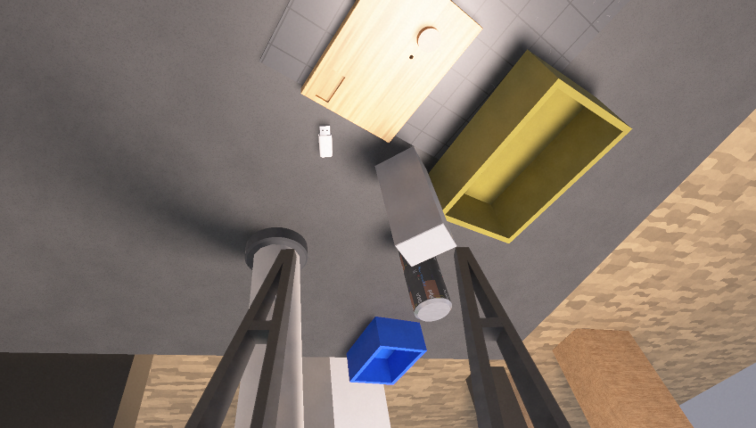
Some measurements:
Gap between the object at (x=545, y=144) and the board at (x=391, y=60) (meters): 0.067
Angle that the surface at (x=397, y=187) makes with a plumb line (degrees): 0
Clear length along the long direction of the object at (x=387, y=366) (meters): 0.127
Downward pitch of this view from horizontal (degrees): 46
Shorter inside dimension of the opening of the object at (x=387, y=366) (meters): 0.085
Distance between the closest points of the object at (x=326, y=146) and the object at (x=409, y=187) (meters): 0.060
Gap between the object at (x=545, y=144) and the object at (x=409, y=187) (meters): 0.006
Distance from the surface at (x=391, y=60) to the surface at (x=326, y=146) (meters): 0.129
